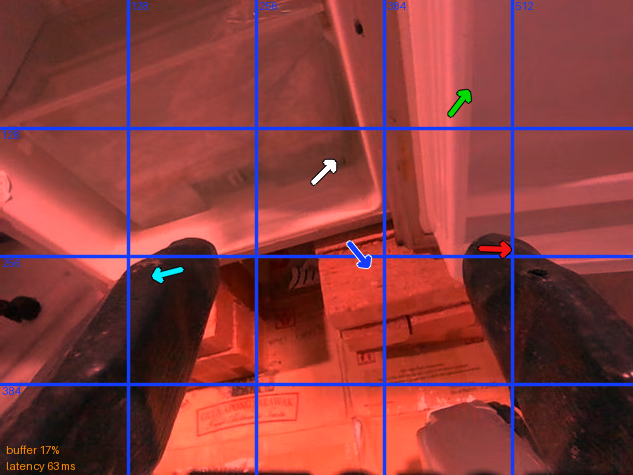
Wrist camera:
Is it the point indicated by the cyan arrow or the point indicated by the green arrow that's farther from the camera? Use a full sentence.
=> Of the point indicated by the cyan arrow and the point indicated by the green arrow, the one farther from the camera is the point indicated by the green arrow.
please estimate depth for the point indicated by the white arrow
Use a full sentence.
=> The camera is separated from the point indicated by the white arrow by 22.0 inches.
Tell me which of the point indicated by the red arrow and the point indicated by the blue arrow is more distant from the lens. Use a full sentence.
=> Given the point indicated by the red arrow and the point indicated by the blue arrow, the farther one from the lens is the point indicated by the blue arrow.
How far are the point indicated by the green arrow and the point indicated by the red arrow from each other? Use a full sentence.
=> A straight line from the point indicated by the green arrow to the point indicated by the red arrow would be 6.2 inches long.
